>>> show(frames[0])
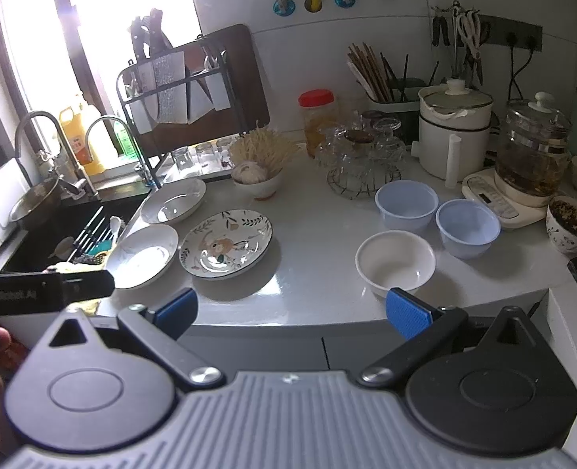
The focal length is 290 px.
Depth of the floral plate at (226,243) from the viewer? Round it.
22 in

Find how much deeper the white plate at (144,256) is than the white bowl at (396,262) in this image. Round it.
6 in

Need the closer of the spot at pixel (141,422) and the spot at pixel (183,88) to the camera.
the spot at pixel (141,422)

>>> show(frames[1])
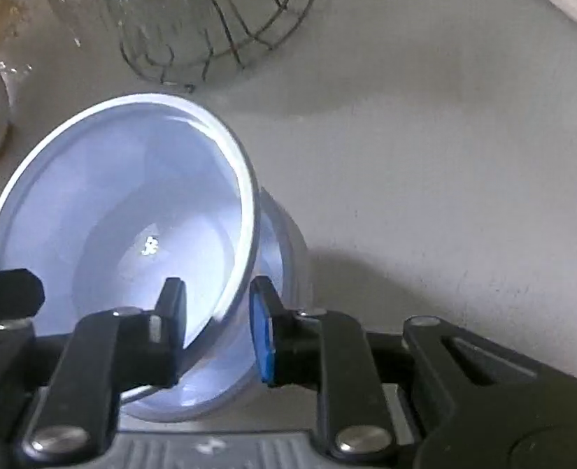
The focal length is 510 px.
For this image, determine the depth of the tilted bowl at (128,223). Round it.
7 in

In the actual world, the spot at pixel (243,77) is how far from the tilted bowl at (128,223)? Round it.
7 in

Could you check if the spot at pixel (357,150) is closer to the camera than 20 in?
yes

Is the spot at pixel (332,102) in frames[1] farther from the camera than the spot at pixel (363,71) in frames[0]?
no

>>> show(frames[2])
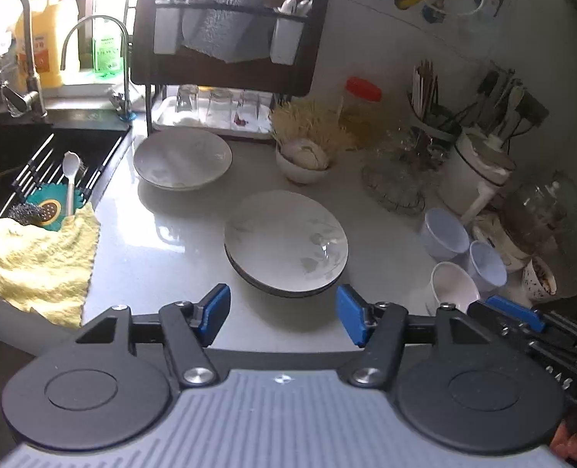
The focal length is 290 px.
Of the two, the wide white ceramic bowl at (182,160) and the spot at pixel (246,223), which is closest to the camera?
the spot at pixel (246,223)

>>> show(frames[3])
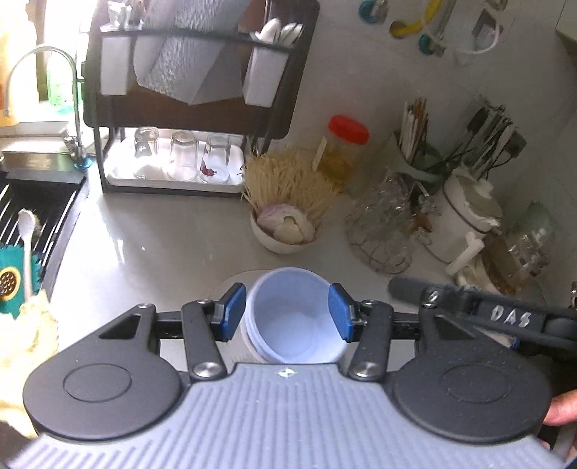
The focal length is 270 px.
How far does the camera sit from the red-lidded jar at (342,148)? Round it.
21 in

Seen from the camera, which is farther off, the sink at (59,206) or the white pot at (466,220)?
the white pot

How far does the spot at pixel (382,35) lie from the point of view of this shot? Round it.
17 in

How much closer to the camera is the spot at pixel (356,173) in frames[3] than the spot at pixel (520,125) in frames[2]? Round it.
5 in

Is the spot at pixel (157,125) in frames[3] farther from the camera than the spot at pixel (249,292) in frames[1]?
yes

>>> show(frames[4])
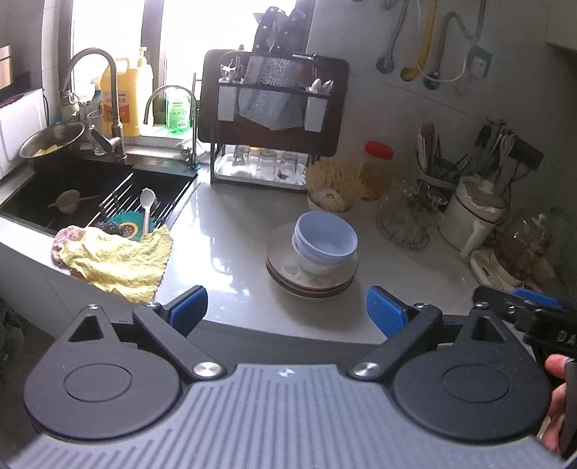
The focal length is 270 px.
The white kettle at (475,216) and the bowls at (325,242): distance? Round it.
18 in

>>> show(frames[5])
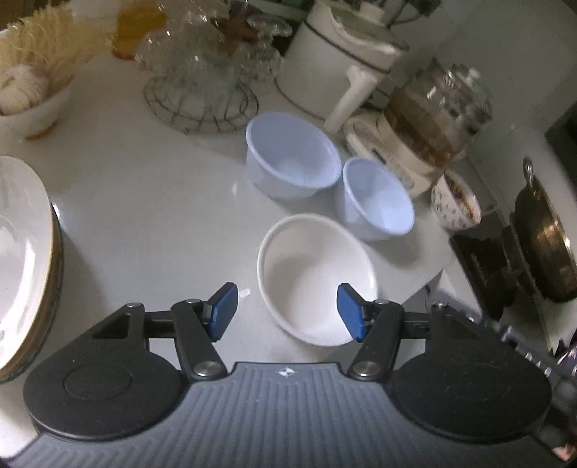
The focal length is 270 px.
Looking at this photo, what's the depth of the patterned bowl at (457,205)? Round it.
16 in

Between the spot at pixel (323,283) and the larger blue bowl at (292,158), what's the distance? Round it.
7 in

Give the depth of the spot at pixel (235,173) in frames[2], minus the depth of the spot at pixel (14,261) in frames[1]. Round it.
15 in

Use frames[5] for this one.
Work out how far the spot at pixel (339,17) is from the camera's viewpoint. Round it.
12 in

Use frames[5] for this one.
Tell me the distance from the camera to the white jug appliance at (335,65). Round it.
14 in

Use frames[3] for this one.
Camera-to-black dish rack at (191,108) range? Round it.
15 in

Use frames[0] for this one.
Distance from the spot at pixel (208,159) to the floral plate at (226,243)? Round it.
13 in

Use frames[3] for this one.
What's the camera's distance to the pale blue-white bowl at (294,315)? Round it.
13 in

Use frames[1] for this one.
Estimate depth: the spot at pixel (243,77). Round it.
13 in

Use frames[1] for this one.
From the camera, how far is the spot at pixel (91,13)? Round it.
12 in

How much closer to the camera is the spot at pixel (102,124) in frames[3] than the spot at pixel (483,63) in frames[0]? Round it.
9 in

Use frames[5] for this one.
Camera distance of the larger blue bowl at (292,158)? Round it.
14 in

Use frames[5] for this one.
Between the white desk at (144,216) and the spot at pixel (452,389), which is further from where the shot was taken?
the white desk at (144,216)

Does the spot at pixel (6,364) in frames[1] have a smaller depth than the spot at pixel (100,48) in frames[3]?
yes

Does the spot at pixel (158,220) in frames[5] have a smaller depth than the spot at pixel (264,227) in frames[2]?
yes

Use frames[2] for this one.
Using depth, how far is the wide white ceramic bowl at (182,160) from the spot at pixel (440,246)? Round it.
21 in

